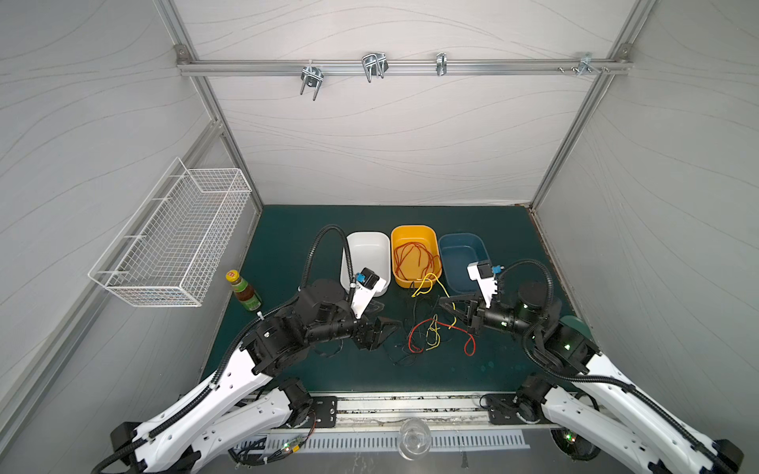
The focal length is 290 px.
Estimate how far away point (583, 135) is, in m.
0.982
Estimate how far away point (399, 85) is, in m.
0.875
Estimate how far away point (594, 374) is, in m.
0.483
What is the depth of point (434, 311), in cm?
94.1
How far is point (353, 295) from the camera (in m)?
0.544
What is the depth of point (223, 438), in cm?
51.0
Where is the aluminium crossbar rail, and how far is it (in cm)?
(361, 66), 68.5 cm
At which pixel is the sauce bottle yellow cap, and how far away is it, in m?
(243, 292), 0.840 m
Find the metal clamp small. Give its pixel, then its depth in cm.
(440, 64), 80.3 cm
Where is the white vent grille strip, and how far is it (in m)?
(286, 443), 0.693 m
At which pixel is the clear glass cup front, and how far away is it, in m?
(414, 440), 0.646 m
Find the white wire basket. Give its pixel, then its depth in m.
(170, 248), 0.697 m
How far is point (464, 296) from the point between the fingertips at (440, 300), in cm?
5.7
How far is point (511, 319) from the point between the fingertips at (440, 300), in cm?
15.4
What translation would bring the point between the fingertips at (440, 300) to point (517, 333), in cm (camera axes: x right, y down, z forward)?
13.6, 4.3, -9.0
